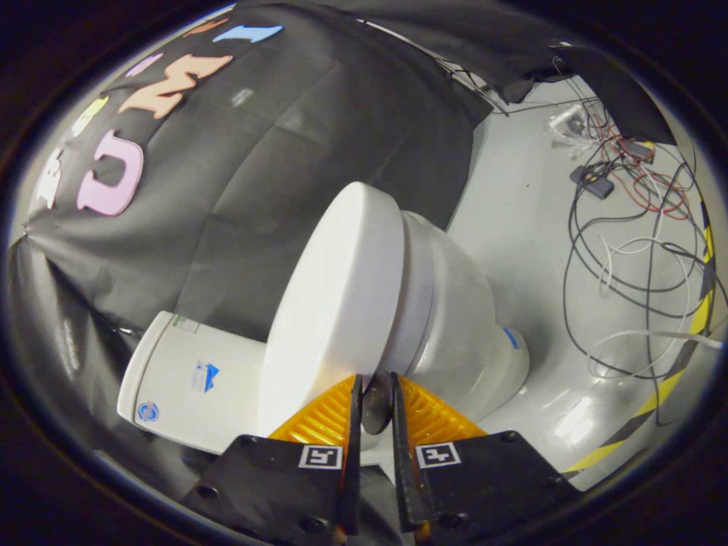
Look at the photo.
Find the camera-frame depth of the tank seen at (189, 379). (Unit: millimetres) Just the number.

338

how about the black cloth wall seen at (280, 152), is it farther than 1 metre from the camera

No

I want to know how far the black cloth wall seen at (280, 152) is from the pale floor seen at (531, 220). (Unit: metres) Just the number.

0.681

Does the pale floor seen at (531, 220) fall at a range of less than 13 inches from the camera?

No

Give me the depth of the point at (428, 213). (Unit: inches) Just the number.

29.7

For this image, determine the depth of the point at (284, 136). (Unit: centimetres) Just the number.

54.9

